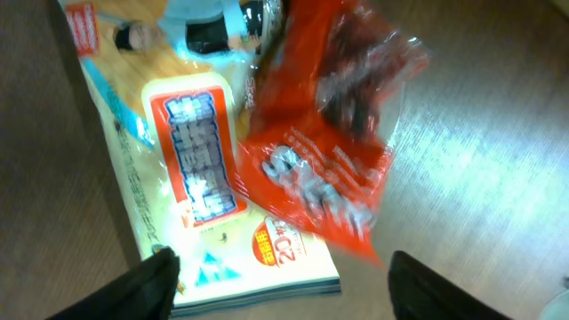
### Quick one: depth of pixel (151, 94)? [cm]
15.9 cm.

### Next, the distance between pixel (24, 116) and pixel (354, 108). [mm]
203 mm.

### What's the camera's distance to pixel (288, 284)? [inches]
7.9 in.

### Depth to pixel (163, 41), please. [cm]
15.5 cm.

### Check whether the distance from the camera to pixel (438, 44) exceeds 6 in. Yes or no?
Yes.

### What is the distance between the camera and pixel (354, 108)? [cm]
17.3 cm.

